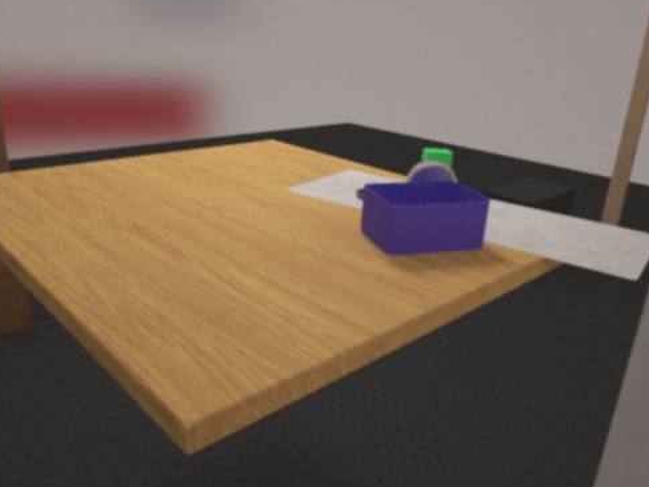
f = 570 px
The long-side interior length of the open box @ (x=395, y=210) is 6.0 in.
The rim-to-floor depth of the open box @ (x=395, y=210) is 2.7 in.
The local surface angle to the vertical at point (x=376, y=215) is 0°.
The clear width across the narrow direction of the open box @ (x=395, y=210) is 4.4 in.
